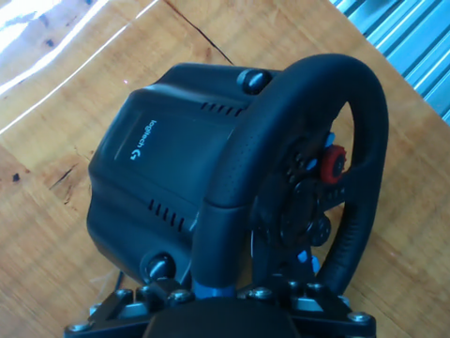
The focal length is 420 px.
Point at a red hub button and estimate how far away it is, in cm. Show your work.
Location: (331, 165)
Edge pixels: (328, 183), (337, 145)
Size in the image = √((337 − 328)² + (183 − 145)²) = 39 px
Real size ≈ 3.4 cm
Distance from the camera = focal length × real size / size in the image = 420 × 3.4 / 39 = 36.6 cm
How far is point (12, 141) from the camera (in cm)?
49.3
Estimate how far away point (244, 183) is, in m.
0.265
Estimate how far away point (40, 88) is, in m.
0.506
